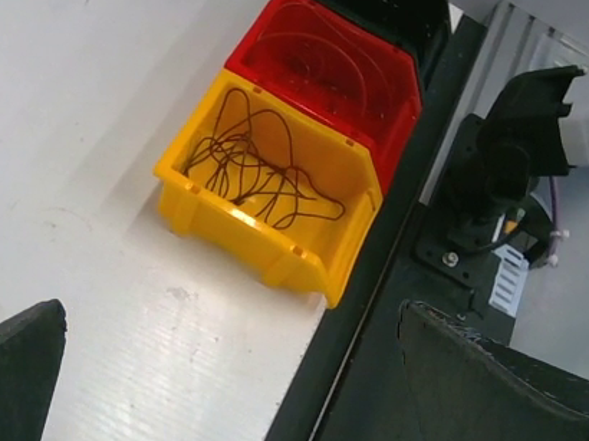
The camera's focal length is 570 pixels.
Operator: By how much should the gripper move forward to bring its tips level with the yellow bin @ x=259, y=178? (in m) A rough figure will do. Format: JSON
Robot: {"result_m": 0.30}
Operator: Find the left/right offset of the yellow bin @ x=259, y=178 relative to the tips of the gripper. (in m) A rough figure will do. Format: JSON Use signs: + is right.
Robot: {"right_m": 0.02}
